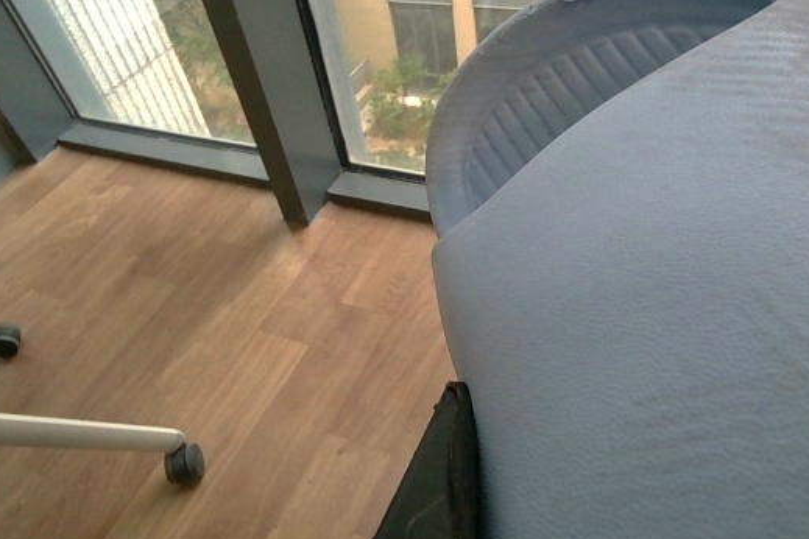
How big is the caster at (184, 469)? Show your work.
Real size ≈ 5.8 cm
Endpoints: (184, 444), (184, 485)
Apparent size = 485 − 444 = 41 px
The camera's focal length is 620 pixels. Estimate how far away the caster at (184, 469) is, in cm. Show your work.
Distance from the camera = focal length × real size ÷ apparent size = 620 × 5.8 ÷ 41 = 87.7 cm
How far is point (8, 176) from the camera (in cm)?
152.8
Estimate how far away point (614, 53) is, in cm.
12.2
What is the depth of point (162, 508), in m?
0.845
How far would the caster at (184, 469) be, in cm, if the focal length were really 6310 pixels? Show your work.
Distance from the camera = focal length × real size ÷ apparent size = 6310 × 5.8 ÷ 41 = 892.6 cm
